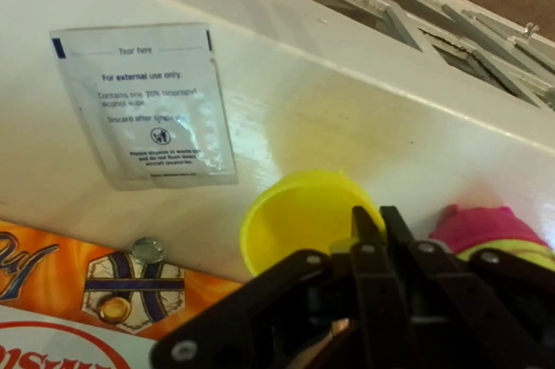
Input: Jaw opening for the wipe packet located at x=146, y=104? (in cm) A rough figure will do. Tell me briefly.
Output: Best guess: 7 centimetres.
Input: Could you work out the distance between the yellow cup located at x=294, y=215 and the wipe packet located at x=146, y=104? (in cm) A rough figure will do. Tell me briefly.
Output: It's about 8 centimetres.
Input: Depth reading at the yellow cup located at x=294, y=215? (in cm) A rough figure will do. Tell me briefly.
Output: The camera is 19 centimetres from the yellow cup located at x=294, y=215.
